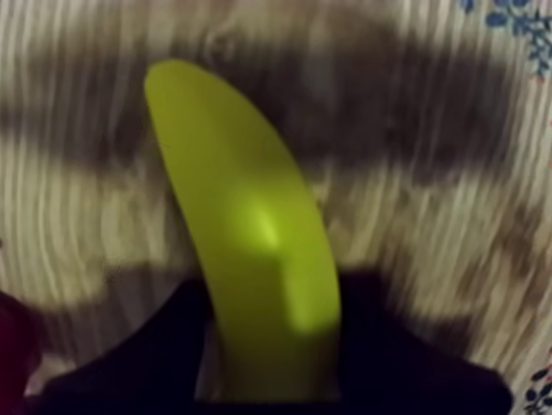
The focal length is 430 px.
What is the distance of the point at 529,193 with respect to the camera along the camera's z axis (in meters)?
0.130

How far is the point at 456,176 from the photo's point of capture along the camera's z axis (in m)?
0.132

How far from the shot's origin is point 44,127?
128mm

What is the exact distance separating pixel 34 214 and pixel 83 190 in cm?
2.3

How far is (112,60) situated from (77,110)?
2.1 centimetres

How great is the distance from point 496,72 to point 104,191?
136mm

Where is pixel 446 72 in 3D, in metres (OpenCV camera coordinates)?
(0.054, -0.042, 0.121)

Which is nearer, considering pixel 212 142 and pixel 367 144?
pixel 212 142

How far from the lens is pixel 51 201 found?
0.136 meters

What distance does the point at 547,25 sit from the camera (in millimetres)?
112

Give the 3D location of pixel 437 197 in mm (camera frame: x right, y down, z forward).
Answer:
(54, -4, 135)

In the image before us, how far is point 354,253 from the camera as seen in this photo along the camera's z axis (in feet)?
0.463

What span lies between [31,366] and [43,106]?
101 millimetres

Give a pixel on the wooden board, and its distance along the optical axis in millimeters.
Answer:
(440, 166), 131 millimeters

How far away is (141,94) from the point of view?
0.126 m

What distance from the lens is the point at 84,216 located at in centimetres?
13.8

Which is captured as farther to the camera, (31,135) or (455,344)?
(455,344)

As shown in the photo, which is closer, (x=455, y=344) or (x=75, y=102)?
(x=75, y=102)
